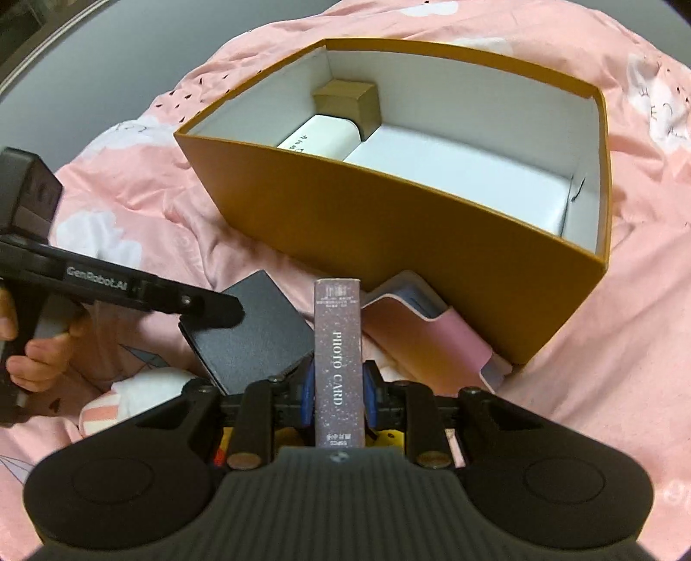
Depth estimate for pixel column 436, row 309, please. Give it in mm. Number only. 177
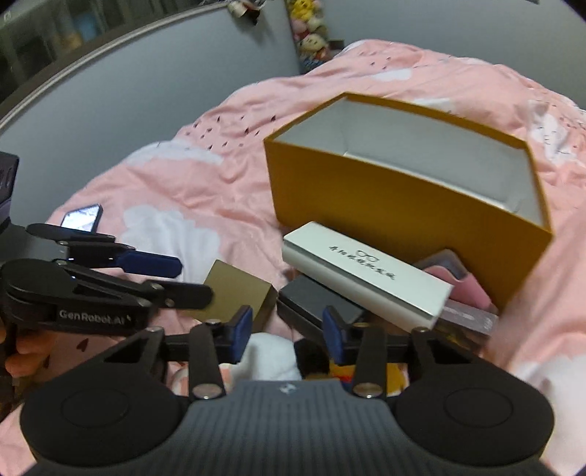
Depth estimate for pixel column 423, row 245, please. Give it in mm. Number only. 251
